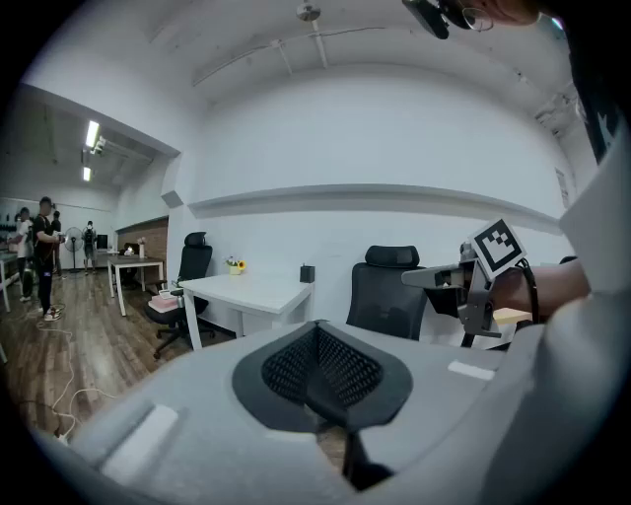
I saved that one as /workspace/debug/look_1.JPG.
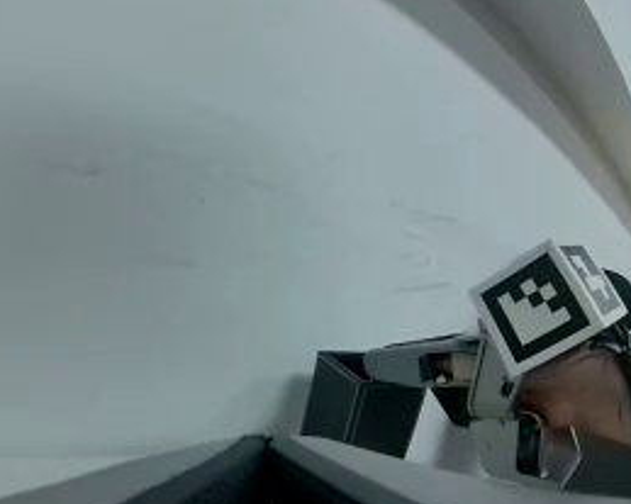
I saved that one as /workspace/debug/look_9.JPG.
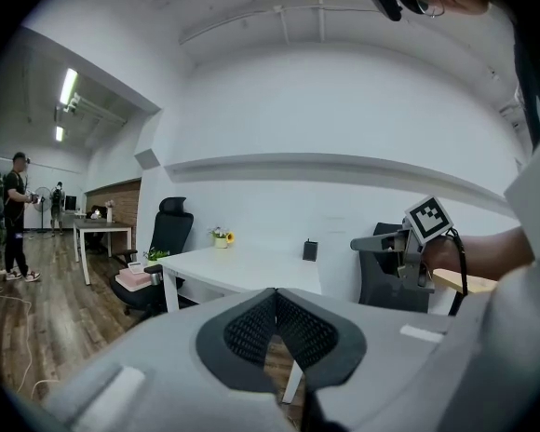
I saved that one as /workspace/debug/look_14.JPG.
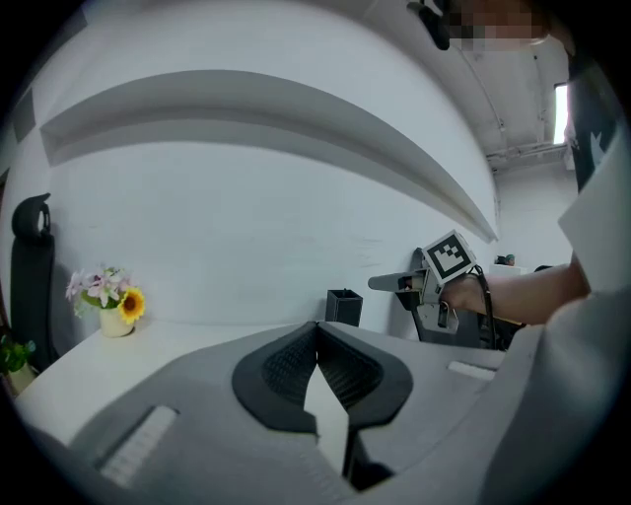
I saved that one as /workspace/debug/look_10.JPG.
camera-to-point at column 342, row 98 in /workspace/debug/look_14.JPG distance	0.832 meters.
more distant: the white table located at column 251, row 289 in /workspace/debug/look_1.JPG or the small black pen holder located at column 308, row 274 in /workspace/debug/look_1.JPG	The small black pen holder.
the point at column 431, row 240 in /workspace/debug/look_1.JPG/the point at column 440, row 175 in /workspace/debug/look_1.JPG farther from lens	The point at column 431, row 240 in /workspace/debug/look_1.JPG.
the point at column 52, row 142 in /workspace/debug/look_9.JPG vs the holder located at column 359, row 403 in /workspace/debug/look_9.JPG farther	The holder located at column 359, row 403 in /workspace/debug/look_9.JPG.
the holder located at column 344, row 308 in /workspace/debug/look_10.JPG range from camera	0.419 meters.
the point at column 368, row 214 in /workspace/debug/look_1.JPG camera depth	1.101 meters.
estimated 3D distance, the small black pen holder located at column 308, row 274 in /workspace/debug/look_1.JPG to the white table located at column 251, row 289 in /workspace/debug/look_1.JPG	0.415 meters.
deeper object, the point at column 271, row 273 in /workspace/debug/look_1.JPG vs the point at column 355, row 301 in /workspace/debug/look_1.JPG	The point at column 271, row 273 in /workspace/debug/look_1.JPG.
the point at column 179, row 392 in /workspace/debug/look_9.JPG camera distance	0.338 meters.
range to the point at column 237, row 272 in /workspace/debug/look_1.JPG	1.228 meters.
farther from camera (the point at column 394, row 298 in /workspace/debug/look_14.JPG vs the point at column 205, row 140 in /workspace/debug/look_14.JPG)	The point at column 205, row 140 in /workspace/debug/look_14.JPG.
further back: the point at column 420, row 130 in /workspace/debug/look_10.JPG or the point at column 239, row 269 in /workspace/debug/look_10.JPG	The point at column 420, row 130 in /workspace/debug/look_10.JPG.
